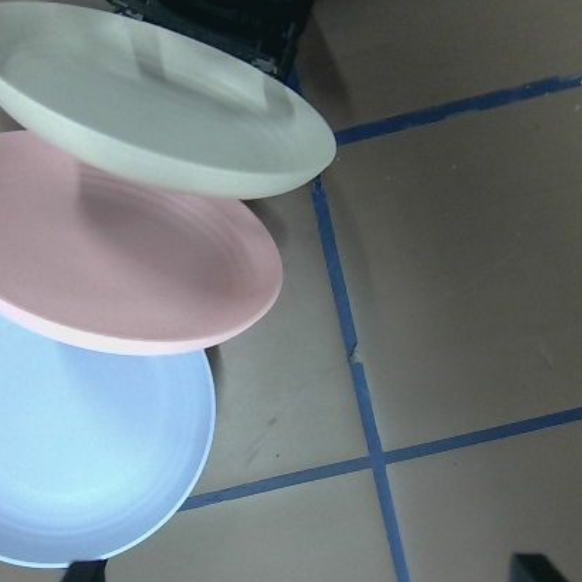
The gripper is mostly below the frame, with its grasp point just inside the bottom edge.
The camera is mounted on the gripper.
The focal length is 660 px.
- TCP correction for the plate seen at <154, 107>: left 6.4 centimetres and up 16.0 centimetres
- the plate seen at <154, 107> distance along gripper axis: 20.8 centimetres
